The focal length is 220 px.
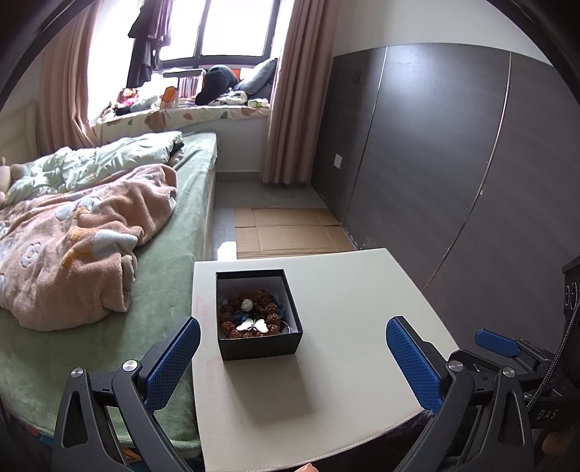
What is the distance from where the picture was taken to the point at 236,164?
1.713m

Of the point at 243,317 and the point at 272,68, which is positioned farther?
the point at 272,68

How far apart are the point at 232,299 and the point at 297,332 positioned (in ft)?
0.380

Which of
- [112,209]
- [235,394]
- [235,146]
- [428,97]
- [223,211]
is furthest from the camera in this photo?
[235,146]

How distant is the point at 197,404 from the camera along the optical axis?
0.211 metres

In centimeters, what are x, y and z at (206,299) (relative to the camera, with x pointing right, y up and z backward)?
(-13.9, -7.7, -34.1)

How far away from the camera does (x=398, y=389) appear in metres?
0.255

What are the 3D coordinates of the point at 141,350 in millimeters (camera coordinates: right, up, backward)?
(-217, -141, -246)

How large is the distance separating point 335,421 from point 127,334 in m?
0.320

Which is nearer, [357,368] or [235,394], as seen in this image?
[235,394]

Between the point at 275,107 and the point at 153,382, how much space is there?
167.0 cm

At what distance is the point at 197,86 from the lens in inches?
67.19

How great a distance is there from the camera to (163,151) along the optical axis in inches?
27.79

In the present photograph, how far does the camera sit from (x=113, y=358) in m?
0.220

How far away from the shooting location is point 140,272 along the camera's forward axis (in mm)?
356

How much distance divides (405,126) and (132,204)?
1.060m

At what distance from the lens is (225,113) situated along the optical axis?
140.2 centimetres

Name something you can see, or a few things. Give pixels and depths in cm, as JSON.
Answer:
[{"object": "bed", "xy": [170, 261], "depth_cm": 39.2}, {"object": "white table", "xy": [347, 385], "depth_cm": 26.2}, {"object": "black jewelry box", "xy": [258, 315], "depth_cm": 30.7}]
